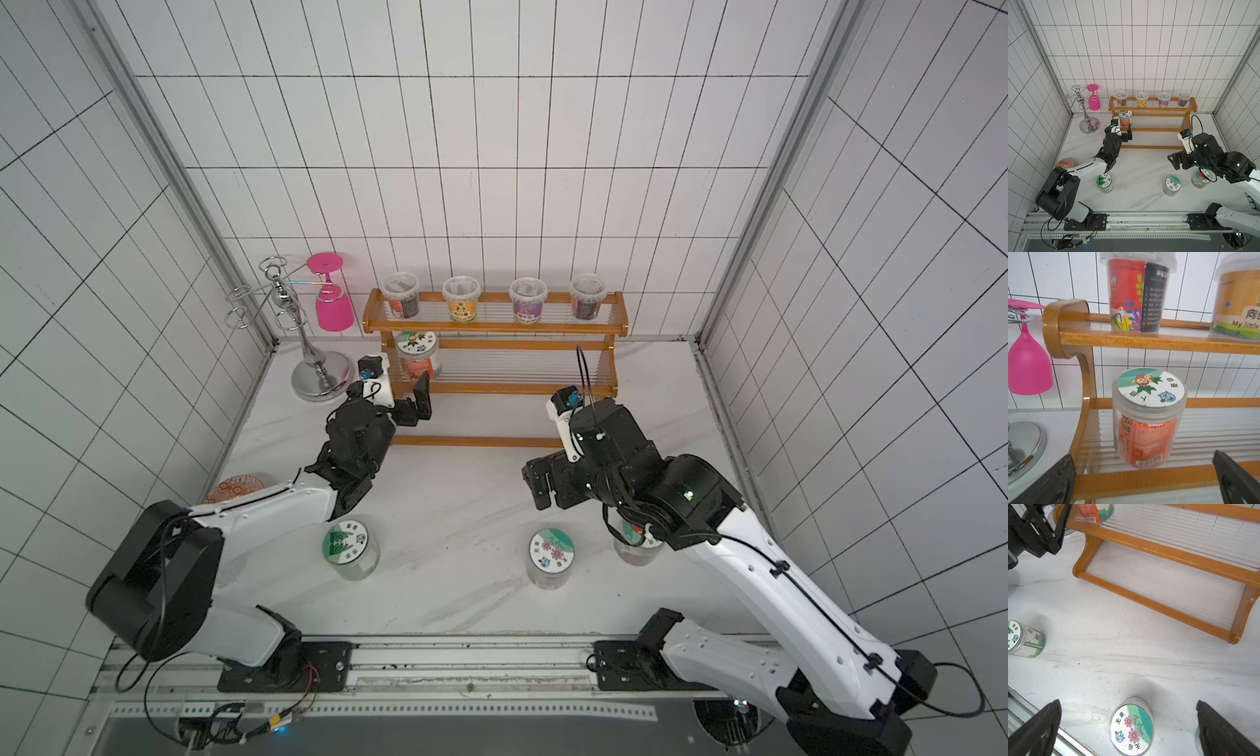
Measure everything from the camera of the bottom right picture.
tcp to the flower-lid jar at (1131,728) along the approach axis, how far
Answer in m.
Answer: 0.090 m.
